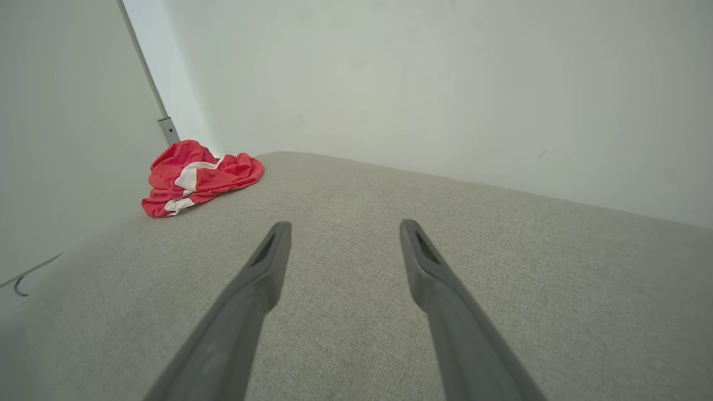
The photo places the spot at (312, 342) at a depth of 20.3 centimeters.
The distance between the lens and the lumpy mound at (195, 176) is 41.1 centimeters.
By my estimate, the spot at (582, 268) is 22.6 centimeters from the camera.
The Euclidean distance from the spot at (312, 342) to the lumpy mound at (195, 176) measures 33.7 centimeters.
When the spot at (265, 121) and the spot at (345, 297) are compared by camera distance, the farther is the spot at (265, 121).
The camera is separated from the spot at (363, 188) by 38.8 centimeters.
From where the picture was taken, the spot at (180, 165) is about 49.3 centimeters away.
The spot at (559, 240) has a depth from the camera of 26.0 centimeters.
